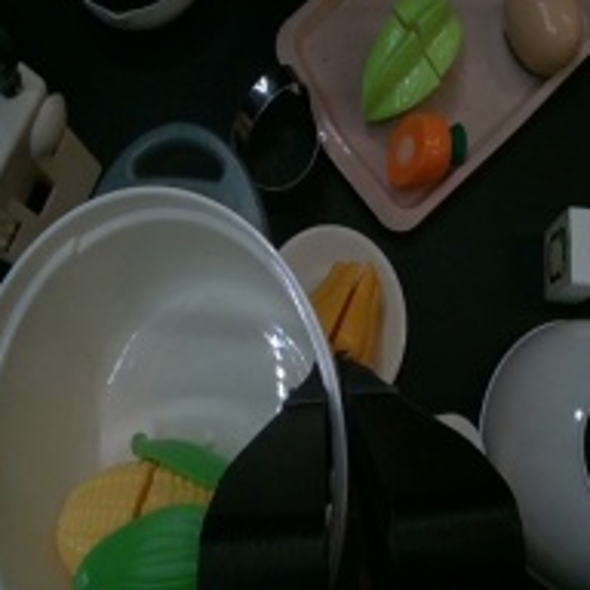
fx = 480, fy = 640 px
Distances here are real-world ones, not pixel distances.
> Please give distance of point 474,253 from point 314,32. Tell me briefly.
0.163 m or so.
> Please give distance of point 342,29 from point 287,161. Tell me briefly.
0.089 m or so.
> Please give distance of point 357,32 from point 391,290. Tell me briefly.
0.147 m or so.
